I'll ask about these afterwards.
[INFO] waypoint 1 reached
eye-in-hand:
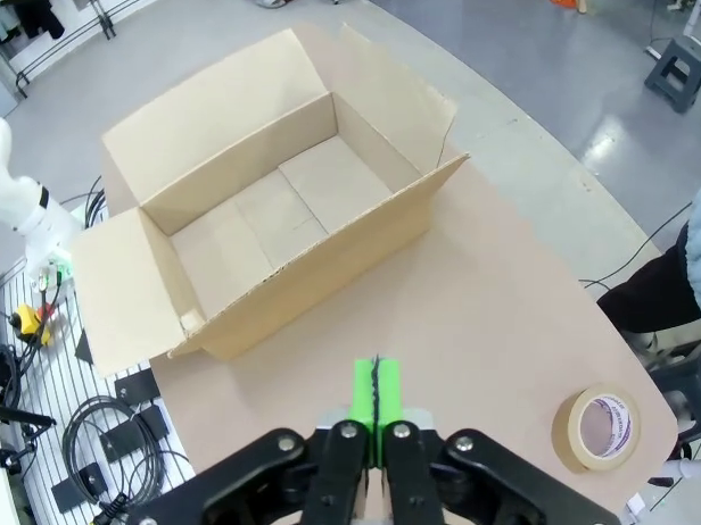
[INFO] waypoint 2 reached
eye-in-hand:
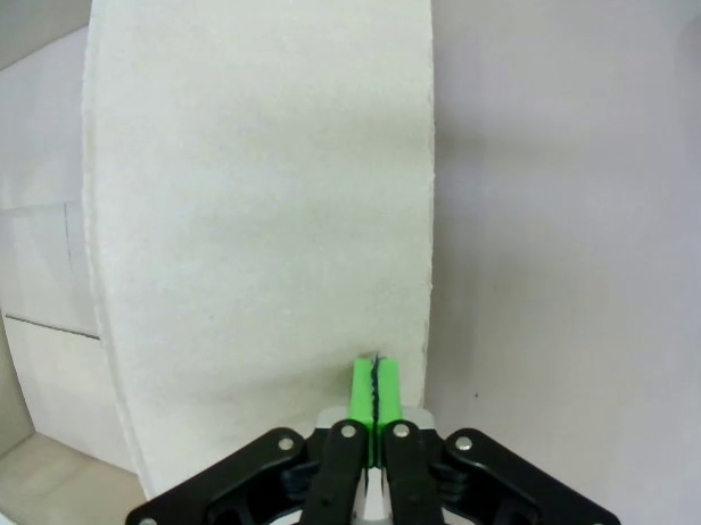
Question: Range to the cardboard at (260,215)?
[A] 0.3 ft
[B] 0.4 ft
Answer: B

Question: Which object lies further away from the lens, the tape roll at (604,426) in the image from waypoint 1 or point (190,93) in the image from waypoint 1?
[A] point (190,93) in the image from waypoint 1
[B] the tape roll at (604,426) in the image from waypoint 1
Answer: A

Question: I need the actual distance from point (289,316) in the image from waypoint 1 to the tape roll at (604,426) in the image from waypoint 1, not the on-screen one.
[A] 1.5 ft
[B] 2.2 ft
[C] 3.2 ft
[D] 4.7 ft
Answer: A

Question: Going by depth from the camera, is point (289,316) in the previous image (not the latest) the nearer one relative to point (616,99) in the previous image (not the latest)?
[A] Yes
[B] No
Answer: A

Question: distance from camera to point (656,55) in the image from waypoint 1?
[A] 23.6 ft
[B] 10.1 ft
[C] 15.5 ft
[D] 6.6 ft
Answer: D

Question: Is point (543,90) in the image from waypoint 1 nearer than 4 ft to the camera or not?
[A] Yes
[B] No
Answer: B

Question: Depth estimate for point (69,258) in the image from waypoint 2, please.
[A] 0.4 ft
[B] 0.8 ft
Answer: B

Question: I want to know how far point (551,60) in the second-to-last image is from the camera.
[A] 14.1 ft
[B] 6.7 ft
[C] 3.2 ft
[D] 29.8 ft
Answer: B

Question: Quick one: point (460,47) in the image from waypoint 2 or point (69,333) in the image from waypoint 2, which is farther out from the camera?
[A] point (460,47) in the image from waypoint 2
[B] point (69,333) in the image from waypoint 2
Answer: B

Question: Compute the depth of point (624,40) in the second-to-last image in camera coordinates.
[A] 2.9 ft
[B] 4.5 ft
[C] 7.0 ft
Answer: C

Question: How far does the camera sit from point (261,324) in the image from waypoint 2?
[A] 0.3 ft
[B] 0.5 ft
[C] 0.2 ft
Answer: B

